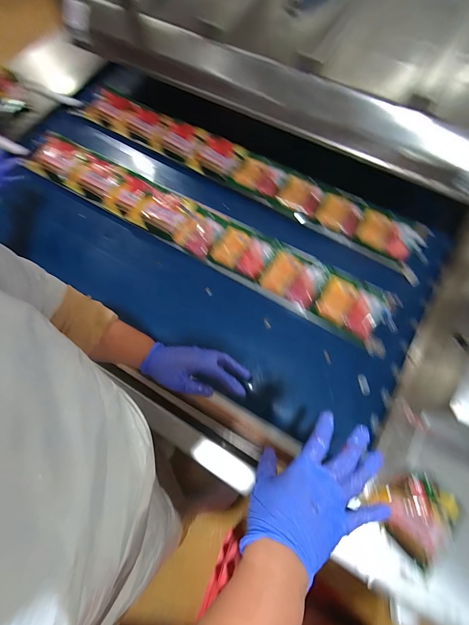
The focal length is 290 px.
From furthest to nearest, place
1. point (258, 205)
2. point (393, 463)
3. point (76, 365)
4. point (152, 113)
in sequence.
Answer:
point (152, 113), point (258, 205), point (393, 463), point (76, 365)

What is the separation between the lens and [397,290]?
713mm

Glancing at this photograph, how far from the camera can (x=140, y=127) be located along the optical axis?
87.6 centimetres

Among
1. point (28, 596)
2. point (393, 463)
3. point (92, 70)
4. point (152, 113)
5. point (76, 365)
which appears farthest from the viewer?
point (92, 70)

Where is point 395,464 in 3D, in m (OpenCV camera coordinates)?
(0.298, 0.281, 0.539)

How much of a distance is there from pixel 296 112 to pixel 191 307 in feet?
1.726

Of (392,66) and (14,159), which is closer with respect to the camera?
(392,66)

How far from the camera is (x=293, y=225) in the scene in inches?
30.26

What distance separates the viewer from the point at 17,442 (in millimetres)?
198

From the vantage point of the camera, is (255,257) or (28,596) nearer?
(28,596)

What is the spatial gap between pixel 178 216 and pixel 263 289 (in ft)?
0.970

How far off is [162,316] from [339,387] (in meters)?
0.450

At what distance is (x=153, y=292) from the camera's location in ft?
2.435

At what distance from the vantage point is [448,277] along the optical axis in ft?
2.368

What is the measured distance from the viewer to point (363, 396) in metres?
0.626

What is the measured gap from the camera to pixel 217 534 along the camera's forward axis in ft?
3.862

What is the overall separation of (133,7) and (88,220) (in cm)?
53.8

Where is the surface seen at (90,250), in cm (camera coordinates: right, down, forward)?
(-38.1, -16.4, 77.0)

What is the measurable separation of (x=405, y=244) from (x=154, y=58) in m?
0.781

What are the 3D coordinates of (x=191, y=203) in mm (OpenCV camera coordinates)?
(-115, -289, 776)

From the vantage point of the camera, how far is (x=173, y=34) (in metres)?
0.683

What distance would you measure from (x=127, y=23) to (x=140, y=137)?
245 mm
